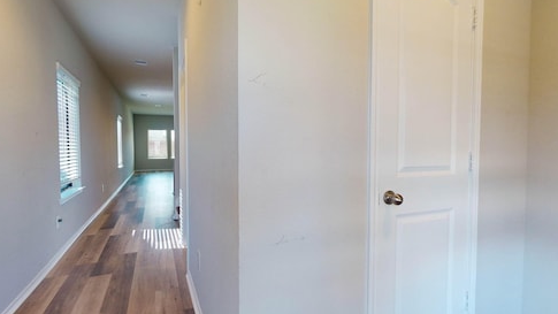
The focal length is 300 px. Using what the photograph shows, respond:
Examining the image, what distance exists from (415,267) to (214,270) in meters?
0.99

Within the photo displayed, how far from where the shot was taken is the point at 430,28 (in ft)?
4.66

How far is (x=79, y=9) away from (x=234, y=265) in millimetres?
3499

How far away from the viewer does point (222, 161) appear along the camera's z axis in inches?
49.9

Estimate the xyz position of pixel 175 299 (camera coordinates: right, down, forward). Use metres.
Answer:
(-0.81, 1.11, 2.27)

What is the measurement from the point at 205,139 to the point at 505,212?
1.76m

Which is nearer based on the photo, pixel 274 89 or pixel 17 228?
pixel 274 89

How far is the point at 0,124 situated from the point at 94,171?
10.1 feet

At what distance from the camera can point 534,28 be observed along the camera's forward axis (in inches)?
69.2

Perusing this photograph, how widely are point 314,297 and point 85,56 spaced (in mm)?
4790

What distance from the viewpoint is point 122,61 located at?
5.02m

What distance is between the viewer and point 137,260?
3018mm

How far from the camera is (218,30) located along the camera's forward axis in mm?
1304

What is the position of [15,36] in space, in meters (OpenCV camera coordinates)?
(-2.03, -0.93, 2.18)

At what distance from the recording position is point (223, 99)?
1230 millimetres

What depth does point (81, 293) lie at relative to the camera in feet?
7.60

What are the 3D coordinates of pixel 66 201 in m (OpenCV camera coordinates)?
(-2.40, 0.51, 3.23)

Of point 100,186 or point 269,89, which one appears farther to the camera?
point 100,186

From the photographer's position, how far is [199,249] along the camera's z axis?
1.97 m

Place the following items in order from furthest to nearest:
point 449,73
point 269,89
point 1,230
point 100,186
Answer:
1. point 100,186
2. point 1,230
3. point 449,73
4. point 269,89

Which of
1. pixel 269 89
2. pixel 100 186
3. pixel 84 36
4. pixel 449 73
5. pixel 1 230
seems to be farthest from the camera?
pixel 100 186

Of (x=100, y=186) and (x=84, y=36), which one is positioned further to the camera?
(x=100, y=186)

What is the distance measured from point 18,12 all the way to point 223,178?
7.91 feet
